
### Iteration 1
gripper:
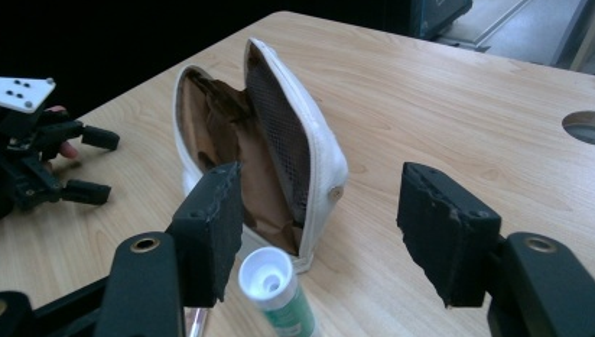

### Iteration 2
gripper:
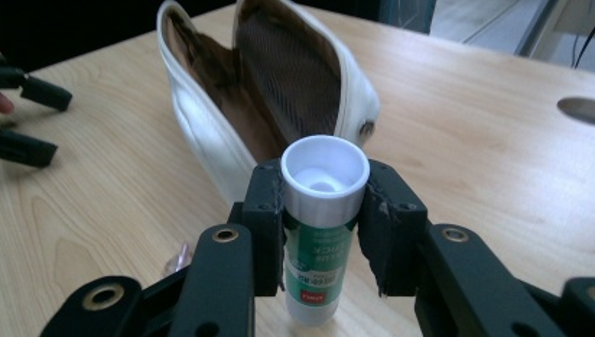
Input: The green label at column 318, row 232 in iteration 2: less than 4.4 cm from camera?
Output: no
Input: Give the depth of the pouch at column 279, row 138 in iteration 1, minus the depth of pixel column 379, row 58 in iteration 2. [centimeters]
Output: -12.5

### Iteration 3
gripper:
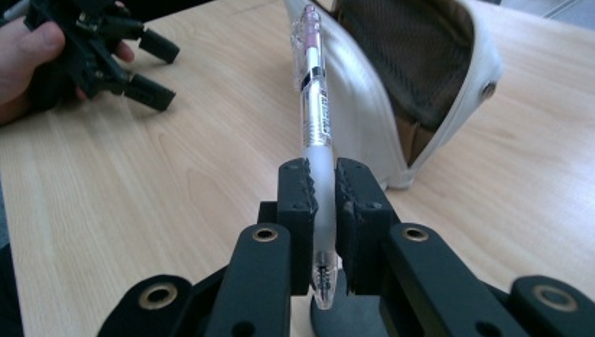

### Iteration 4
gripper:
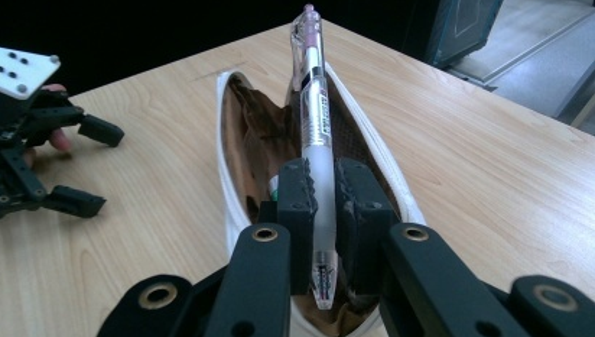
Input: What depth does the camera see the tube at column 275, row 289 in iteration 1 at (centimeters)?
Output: 14.0
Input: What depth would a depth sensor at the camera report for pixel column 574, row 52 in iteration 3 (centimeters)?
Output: 34.0
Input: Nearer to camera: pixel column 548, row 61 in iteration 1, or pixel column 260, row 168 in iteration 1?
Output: pixel column 260, row 168 in iteration 1
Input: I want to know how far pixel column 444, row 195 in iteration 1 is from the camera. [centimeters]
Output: 7.7
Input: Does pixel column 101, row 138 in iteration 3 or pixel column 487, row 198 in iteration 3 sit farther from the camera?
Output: pixel column 101, row 138 in iteration 3
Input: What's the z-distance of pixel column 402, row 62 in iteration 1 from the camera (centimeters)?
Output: 41.7
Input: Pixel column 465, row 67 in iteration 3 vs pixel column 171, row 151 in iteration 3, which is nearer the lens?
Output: pixel column 465, row 67 in iteration 3
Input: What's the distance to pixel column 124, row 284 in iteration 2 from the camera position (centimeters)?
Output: 5.8
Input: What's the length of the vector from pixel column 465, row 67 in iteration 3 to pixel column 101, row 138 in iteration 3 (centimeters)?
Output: 30.1
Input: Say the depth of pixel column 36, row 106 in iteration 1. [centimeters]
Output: 29.1
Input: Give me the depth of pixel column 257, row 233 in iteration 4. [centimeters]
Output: 7.0
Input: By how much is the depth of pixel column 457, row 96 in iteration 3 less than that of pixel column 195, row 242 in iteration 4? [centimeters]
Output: 8.1
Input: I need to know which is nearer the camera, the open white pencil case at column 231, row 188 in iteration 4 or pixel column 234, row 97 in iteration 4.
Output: open white pencil case at column 231, row 188 in iteration 4
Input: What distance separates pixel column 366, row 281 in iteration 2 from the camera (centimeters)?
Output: 18.1
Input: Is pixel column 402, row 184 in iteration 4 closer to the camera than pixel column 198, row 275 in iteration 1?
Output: no
